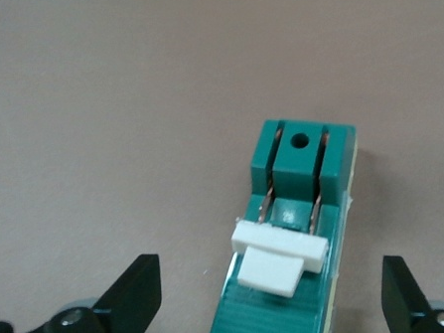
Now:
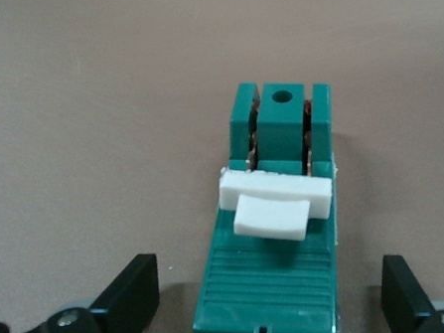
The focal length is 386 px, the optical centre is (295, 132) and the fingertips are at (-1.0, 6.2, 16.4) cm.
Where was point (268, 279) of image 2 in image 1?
[265, 316]
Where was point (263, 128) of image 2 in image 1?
[278, 174]
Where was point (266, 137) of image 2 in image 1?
[282, 180]
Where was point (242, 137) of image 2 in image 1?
[261, 178]
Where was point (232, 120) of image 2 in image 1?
[252, 164]
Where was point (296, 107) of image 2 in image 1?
[310, 156]
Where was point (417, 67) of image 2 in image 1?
out of view
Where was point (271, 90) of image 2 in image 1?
[291, 132]
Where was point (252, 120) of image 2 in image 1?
[271, 162]
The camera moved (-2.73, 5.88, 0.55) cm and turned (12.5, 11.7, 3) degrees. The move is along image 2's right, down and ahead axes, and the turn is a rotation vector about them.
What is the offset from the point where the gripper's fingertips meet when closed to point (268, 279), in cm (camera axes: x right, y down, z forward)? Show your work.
Match in image 1: (265, 316)
Lens distortion: small
With the camera's turn undone = (265, 316) rotated by (-12.5, -11.7, -3) degrees = (186, 448)
Parallax in y = 448 - 279 = 169 px
Pixels from centre = 448 - 132 = 316 px
Depth = (focal length × move down - pixels from centre × move ahead) / parallax = (386 × 5.88 - 316 × 0.55) / 169 = (2269.68 - 173.8) / 169 = 2095.88 / 169 = 12.4 cm
Right of the camera = (x - centre x) × depth / focal length = (268 - 295) × 12.4 / 386 = -0.9 cm
Down from the camera = (y - centre y) × depth / focal length = (279 - 132) × 12.4 / 386 = 4.7 cm
From the fingertips = (right, down, depth) - fingertips = (-0.9, 4.7, 12.4) - (-1.0, 6.2, 16.4) = (0.1, -1.5, -4.0) cm
Between the fingers? no
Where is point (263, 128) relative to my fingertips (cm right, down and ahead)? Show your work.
Match in image 1: (278, 174)
Lens distortion: small
With the camera's turn undone = (278, 174) rotated by (-12.5, -11.7, -3) degrees = (199, 269)
Parallax in y = 269 - 128 = 141 px
Pixels from centre = 269 - 132 = 137 px
Depth = (focal length × move down - pixels from centre × move ahead) / parallax = (386 × 5.88 - 137 × 0.55) / 141 = (2269.68 - 75.35) / 141 = 2194.33 / 141 = 15.6 cm
Right of the camera = (x - centre x) × depth / focal length = (263 - 295) × 15.6 / 386 = -1.3 cm
Down from the camera = (y - centre y) × depth / focal length = (128 - 132) × 15.6 / 386 = -0.2 cm
From the fingertips = (right, down, depth) - fingertips = (-1.3, -0.2, 15.6) - (-1.0, 6.2, 16.4) = (-0.3, -6.4, -0.8) cm
Between the fingers? no
